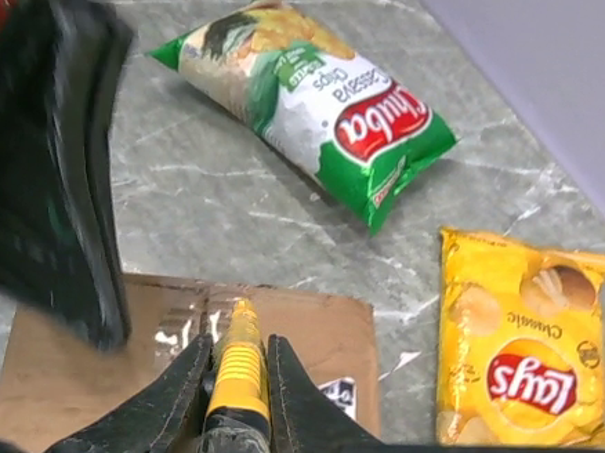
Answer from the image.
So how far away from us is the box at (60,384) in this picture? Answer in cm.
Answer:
25.9
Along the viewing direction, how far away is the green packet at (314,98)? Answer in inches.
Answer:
18.1
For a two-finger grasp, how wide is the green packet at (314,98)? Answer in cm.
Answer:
11.6
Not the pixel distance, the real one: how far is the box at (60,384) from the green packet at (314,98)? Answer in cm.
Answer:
32.0
